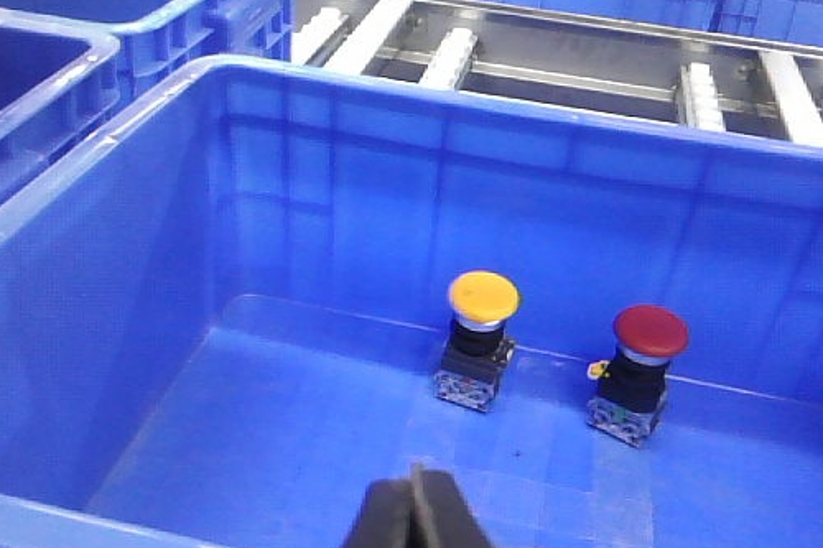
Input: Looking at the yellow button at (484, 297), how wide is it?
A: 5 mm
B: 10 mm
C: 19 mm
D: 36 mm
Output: D
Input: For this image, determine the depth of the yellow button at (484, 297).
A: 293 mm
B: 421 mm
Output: B
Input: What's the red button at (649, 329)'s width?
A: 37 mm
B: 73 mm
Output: A
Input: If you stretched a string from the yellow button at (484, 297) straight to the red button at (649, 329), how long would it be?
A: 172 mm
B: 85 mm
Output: B
